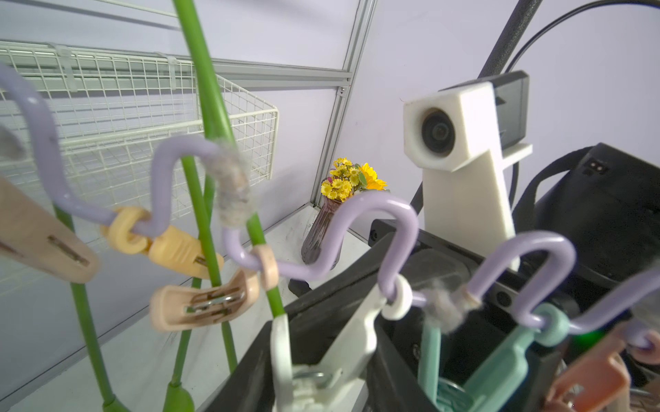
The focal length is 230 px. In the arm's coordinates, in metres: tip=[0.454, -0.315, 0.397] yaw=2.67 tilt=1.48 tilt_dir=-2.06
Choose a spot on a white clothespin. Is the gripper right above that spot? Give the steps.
White clothespin: pixel (357, 338)
Spot straight below the gripper: (324, 334)
Gap right in the image: about 0.008 m
Gap up in the image: about -0.009 m
Image right, in the arm's axes = (cos(yaw), sin(yaw)) = (cos(2.67), sin(2.67)) = (-0.891, 0.454)
Image up, in the arm's axes = (-sin(yaw), cos(yaw)) = (-0.454, -0.891)
Move = gap right * image right + gap up * image up = 0.008 * (-0.891, 0.454) + (-0.009) * (-0.454, -0.891) = (-0.003, 0.012) m
New position = tip + move = (0.454, -0.315) + (-0.003, 0.012) = (0.451, -0.303) m
Distance to move = sqrt((-0.003)^2 + 0.012^2) = 0.012 m
Lined up (within 0.02 m)? 0.012 < 0.02, so yes
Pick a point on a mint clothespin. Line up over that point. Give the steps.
Mint clothespin: pixel (499, 363)
Spot straight below the gripper: (324, 334)
Gap right in the image: about 0.068 m
Gap up in the image: about -0.008 m
Image right, in the arm's axes = (cos(yaw), sin(yaw)) = (cos(2.67), sin(2.67)) = (-0.891, 0.454)
Image up, in the arm's axes = (-sin(yaw), cos(yaw)) = (-0.454, -0.891)
Move = gap right * image right + gap up * image up = 0.068 * (-0.891, 0.454) + (-0.008) * (-0.454, -0.891) = (-0.057, 0.038) m
New position = tip + move = (0.454, -0.315) + (-0.057, 0.038) = (0.397, -0.277) m
Distance to move = sqrt((-0.057)^2 + 0.038^2) = 0.069 m
Lined up to begin with (within 0.02 m)? 0.069 >= 0.02, so no
